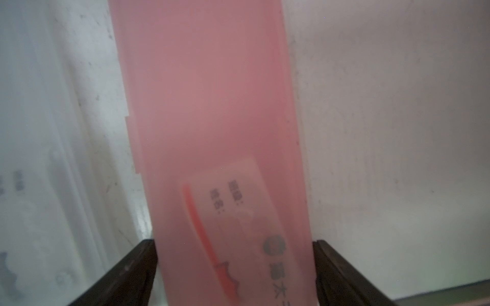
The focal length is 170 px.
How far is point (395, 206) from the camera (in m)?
0.104
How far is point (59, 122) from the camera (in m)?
0.091
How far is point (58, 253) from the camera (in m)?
0.095
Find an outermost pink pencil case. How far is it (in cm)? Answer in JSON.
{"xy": [205, 59], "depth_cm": 9.2}
